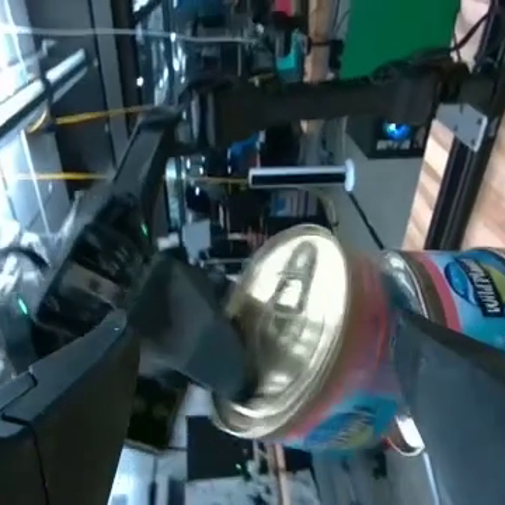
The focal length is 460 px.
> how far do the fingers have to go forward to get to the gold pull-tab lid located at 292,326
Estimated 2.2 in.
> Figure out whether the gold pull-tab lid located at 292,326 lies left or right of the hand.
Pretty sure it's right.
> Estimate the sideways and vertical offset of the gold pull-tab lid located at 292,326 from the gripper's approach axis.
It's 0.6 in right and 1.1 in down.
